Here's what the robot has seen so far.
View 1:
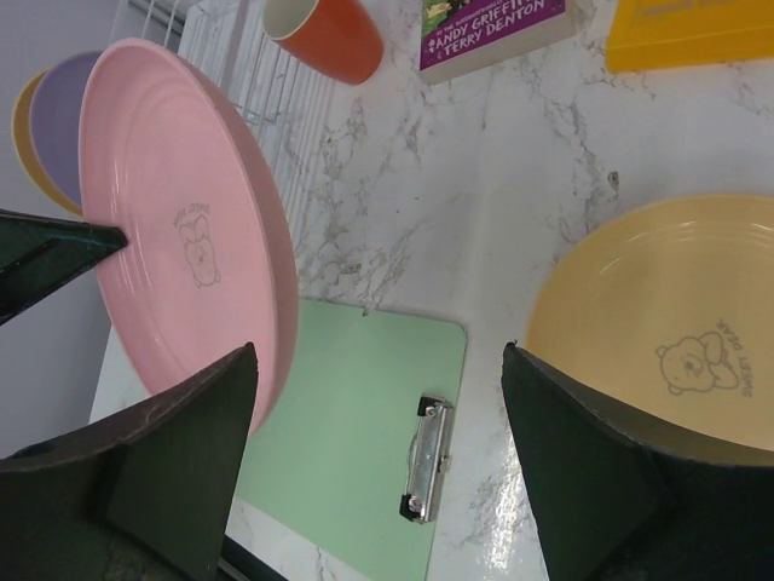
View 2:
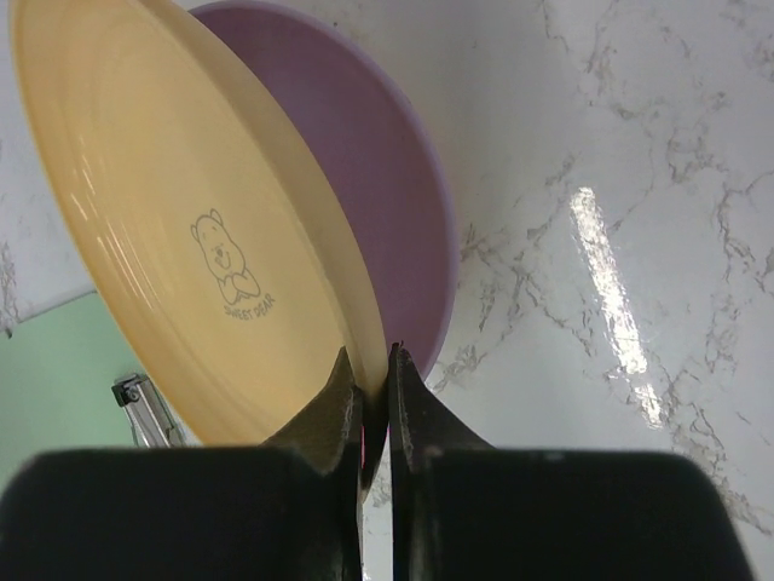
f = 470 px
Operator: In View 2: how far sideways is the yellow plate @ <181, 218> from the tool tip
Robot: The horizontal offset in the image from the tool tip to the yellow plate @ <181, 218> is 72 millimetres to the left.
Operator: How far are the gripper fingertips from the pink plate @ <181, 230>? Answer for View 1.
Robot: Measured at the fingertips, my distance to the pink plate @ <181, 230> is 164 millimetres.
